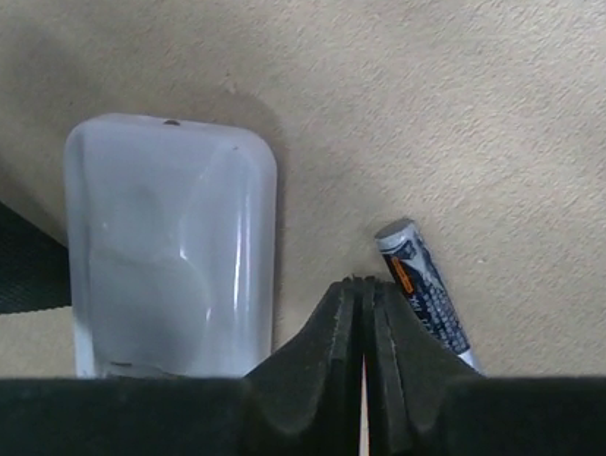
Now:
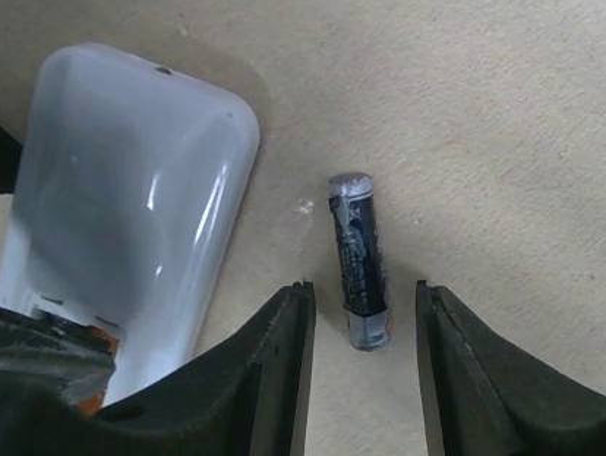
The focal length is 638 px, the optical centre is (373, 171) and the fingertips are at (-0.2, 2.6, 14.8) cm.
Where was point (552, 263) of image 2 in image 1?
out of view
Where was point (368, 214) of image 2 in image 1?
[426, 258]
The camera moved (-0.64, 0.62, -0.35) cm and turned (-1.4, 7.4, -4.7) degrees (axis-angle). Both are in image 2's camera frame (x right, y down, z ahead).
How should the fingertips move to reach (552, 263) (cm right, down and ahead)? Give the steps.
Match in image 1: out of view, so can't triangulate
Depth by eye ≈ 15.2 cm
Right of the camera = (x − centre x) × depth ÷ focal length = (552 − 373) × 15.2 ÷ 638 = 4.3 cm
Down from the camera = (y − centre y) × depth ÷ focal length = (263 − 171) × 15.2 ÷ 638 = 2.2 cm
Offset = (right, down, depth) − fingertips = (4.3, 2.2, 15.2) − (-0.2, 2.6, 14.8) = (4.5, -0.4, 0.4) cm
Between the fingers? maybe
